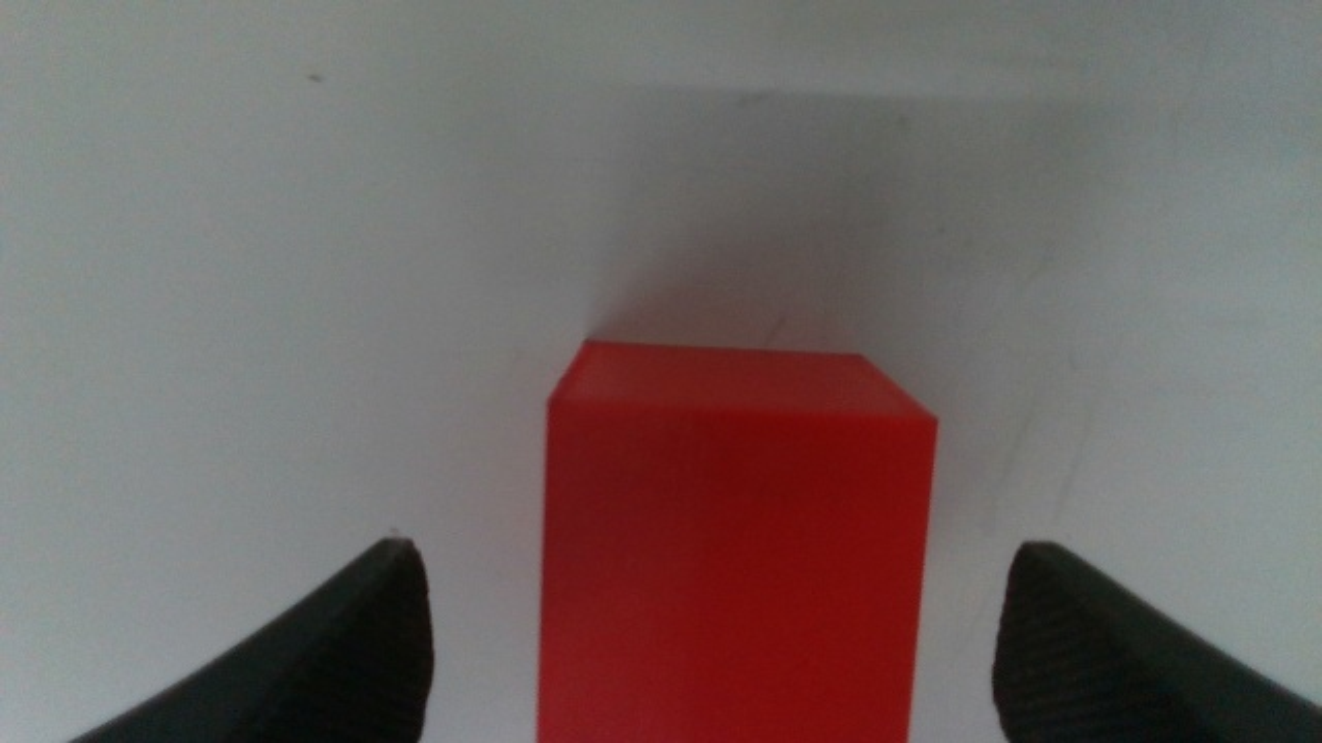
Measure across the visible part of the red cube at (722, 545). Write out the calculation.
Physical span ≈ 5.0 cm
Edge pixels: (545, 540), (925, 552)
Span in pixels = √((925 − 545)² + (552 − 540)²) = 380 px
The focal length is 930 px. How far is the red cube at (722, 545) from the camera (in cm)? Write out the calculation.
Depth = focal length × physical span / span in pixels = 930 × 5.0 / 380 = 12.2 cm
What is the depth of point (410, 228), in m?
0.16
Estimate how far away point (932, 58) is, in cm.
15.0
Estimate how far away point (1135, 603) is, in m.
0.10
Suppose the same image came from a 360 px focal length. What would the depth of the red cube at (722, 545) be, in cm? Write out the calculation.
Depth = focal length × physical span / span in pixels = 360 × 5.0 / 380 = 4.7 cm
